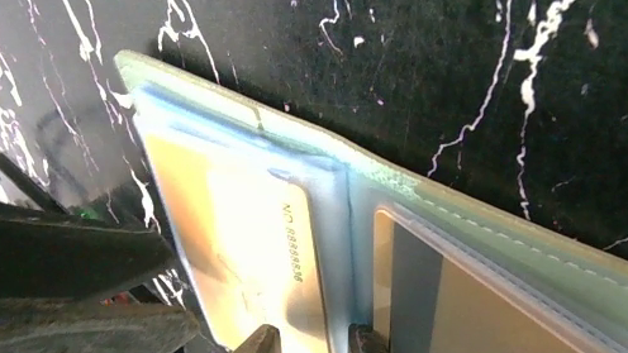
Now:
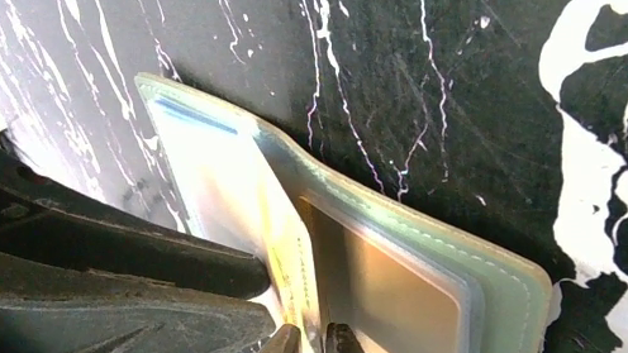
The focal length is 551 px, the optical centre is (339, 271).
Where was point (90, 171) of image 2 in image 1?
[5, 100]
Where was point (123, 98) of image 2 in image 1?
[85, 34]
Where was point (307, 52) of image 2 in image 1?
[478, 71]
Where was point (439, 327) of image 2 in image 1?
out of view
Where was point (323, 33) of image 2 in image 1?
[528, 55]
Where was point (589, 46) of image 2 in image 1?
out of view
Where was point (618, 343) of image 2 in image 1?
out of view
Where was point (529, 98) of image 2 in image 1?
out of view
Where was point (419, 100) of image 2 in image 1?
out of view
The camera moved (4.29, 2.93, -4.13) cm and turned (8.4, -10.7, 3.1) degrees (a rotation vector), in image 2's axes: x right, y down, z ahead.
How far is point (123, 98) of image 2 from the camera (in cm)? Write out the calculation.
Match in image 1: (85, 34)
Lens distortion: small
With the camera's turn undone = (85, 34) rotated by (-8.4, 10.7, -3.1) degrees = (201, 146)
Parallax in x = 201 − 123 = 78 px
Pixels from centre = 201 − 339 = -138 px
Depth = (focal length × move right − pixels from centre × move ahead) / parallax = (551 × 4.29 − (-138) × (-4.13)) / 78 = (2363.79 − 569.94) / 78 = 1793.85 / 78 = 23.0 cm
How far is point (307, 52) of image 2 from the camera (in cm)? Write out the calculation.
Match in image 1: (478, 71)
Lens distortion: small
With the camera's turn undone = (478, 71) rotated by (-8.4, 10.7, -3.1) degrees = (576, 139)
Parallax in x = 576 − 307 = 269 px
Pixels from centre = 576 − 339 = 237 px
Depth = (focal length × move right − pixels from centre × move ahead) / parallax = (551 × 4.29 − 237 × (-4.13)) / 269 = (2363.79 − (-978.81)) / 269 = 3342.6 / 269 = 12.4 cm
